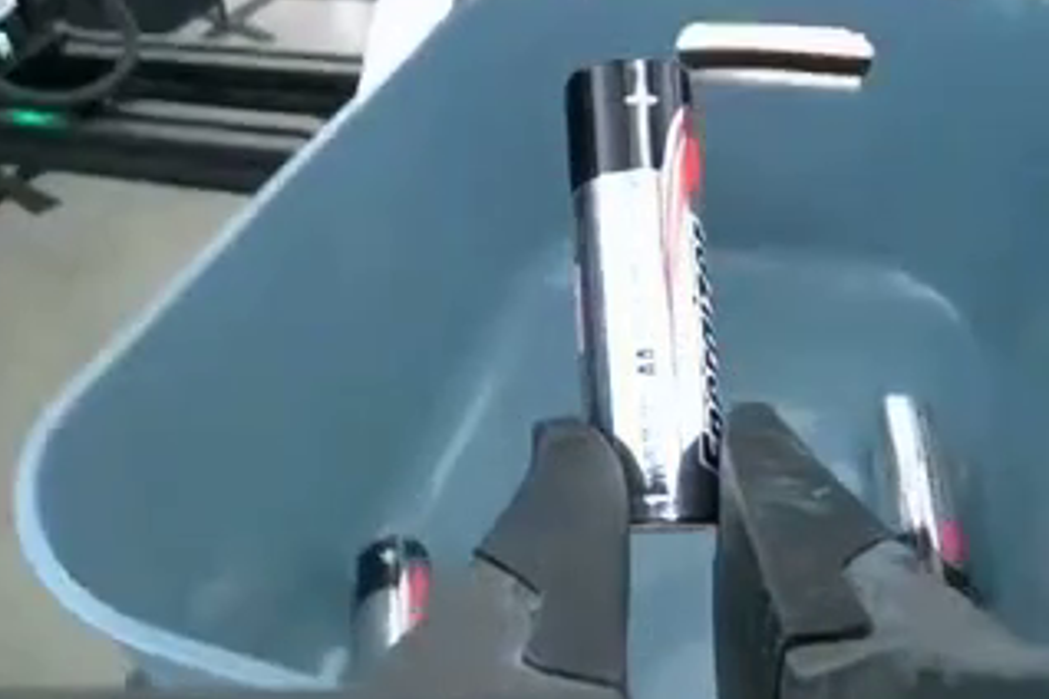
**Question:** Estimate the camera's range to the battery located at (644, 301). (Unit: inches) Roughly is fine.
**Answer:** 4

